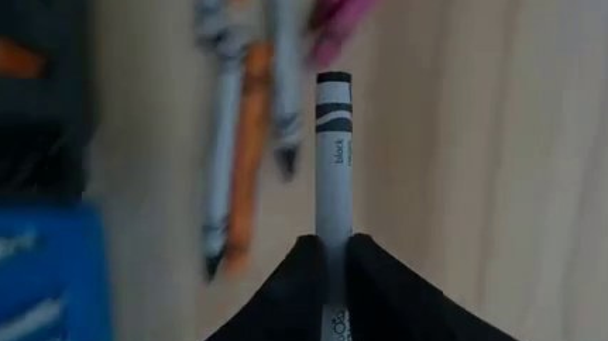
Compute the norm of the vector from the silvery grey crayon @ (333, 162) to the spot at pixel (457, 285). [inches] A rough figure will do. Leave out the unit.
4
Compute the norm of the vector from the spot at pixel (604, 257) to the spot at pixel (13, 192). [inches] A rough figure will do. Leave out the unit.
8
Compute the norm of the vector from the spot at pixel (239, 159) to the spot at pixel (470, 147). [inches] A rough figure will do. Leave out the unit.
3
